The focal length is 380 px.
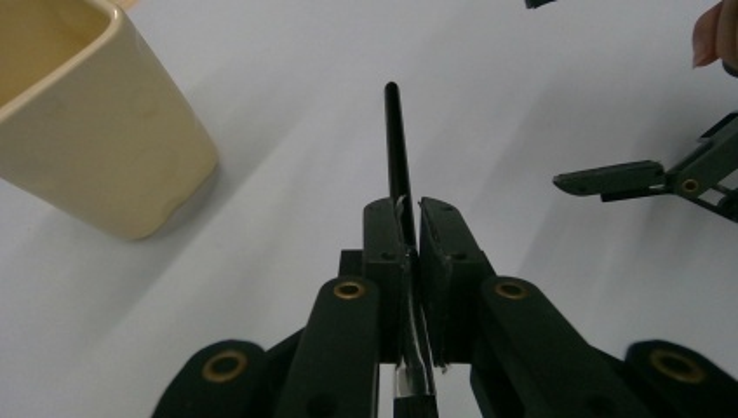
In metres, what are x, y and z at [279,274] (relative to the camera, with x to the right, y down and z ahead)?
(-0.052, 0.037, 0.216)

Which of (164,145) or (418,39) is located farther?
(418,39)

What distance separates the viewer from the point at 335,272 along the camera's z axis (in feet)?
0.705

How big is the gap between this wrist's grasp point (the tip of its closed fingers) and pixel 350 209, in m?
0.121

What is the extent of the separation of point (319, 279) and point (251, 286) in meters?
0.039

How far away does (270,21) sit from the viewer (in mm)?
307

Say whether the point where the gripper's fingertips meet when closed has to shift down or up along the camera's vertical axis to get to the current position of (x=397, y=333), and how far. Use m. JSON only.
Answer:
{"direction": "down", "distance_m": 0.018}

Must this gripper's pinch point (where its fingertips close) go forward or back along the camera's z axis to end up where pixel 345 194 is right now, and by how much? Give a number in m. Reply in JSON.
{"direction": "forward", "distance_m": 0.124}

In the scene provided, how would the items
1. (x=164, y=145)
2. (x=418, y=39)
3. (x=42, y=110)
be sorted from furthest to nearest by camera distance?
(x=418, y=39) > (x=164, y=145) > (x=42, y=110)

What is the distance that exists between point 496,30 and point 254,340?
27.9cm

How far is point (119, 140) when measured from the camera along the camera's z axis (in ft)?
0.561

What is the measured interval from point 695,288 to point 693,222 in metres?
0.041

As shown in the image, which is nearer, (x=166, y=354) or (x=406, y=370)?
(x=406, y=370)

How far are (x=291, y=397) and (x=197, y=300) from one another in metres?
0.186

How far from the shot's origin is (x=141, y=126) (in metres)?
0.177

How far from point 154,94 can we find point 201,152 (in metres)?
0.050

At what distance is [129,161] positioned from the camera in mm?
181

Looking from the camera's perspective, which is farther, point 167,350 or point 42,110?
point 167,350

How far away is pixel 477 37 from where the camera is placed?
0.952 feet

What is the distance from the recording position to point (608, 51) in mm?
279

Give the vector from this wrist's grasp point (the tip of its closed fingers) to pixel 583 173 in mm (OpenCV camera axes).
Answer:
(85, -23, 52)

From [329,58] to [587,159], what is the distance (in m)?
0.194

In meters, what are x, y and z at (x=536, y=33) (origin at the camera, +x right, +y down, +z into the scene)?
(0.129, -0.135, 0.289)

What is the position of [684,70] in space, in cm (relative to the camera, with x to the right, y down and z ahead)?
(22.6, -9.9, 26.9)

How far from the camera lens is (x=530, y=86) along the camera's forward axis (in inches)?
10.56

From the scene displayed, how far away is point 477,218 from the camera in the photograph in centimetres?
22.7

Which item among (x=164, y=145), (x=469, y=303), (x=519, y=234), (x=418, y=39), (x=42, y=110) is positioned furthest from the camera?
(x=418, y=39)
